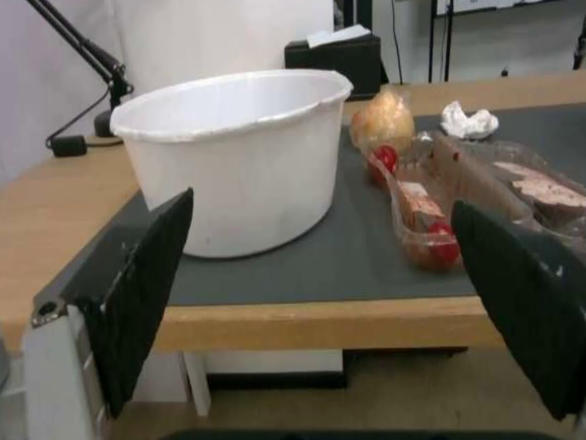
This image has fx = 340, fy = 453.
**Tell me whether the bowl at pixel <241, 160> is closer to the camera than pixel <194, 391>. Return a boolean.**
True

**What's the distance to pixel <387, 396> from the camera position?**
Approximately 114.6 cm

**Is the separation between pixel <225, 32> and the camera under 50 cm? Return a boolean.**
False

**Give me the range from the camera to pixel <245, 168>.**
Approximately 25.8 cm

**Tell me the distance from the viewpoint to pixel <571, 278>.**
Approximately 7.8 cm

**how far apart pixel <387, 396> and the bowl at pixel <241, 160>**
Approximately 107.5 cm

